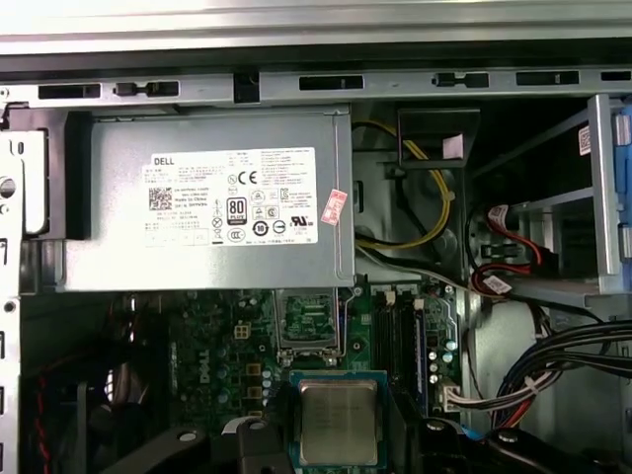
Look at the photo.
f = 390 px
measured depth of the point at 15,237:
16.0 centimeters
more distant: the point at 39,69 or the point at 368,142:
The point at 368,142
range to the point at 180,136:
17.4 centimeters
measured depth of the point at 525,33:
16.0 centimeters
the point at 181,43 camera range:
16.1 centimeters
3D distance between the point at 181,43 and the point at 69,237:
9.4 centimeters
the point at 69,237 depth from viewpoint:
16.5 centimeters
